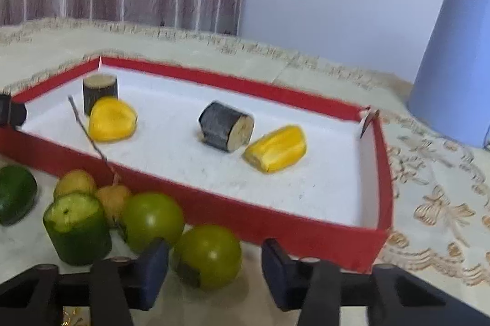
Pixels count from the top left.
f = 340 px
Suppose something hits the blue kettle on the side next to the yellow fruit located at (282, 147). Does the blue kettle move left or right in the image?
right

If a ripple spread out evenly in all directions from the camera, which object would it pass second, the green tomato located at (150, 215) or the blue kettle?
the blue kettle

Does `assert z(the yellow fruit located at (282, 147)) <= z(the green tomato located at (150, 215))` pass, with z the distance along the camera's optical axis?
no

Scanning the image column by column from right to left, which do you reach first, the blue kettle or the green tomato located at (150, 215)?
the blue kettle

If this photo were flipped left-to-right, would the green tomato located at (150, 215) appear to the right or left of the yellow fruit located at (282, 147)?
right

